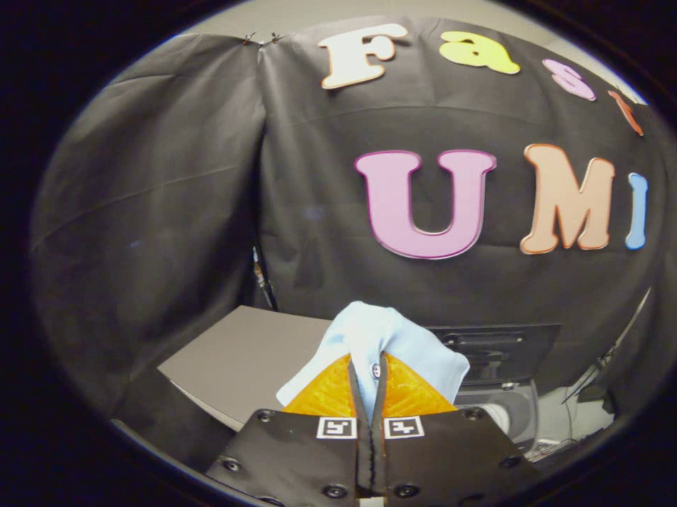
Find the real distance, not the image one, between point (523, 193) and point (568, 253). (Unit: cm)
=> 22.8 cm
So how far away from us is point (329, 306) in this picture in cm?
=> 69.7 cm
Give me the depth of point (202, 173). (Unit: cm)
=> 46.4 cm
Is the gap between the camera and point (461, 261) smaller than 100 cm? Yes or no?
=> yes
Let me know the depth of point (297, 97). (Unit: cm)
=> 50.5 cm
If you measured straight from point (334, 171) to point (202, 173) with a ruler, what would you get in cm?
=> 33.8 cm
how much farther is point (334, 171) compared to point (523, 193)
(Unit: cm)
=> 16.8 cm
